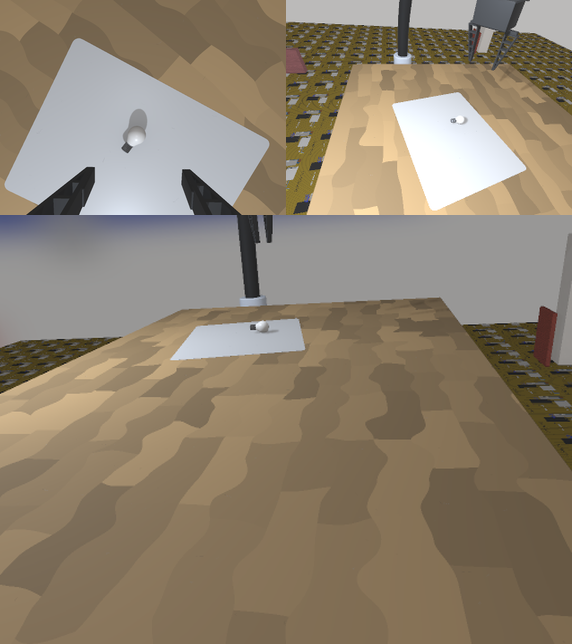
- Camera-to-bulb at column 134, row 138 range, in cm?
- 31.4cm
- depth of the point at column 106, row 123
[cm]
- 33.8cm
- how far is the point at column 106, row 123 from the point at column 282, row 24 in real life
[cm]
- 31.3cm
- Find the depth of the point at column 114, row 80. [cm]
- 33.1cm
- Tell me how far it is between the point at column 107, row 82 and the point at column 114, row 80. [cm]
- 1.1cm
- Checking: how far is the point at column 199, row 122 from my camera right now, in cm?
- 34.1cm
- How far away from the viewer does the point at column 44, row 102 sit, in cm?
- 33.3cm
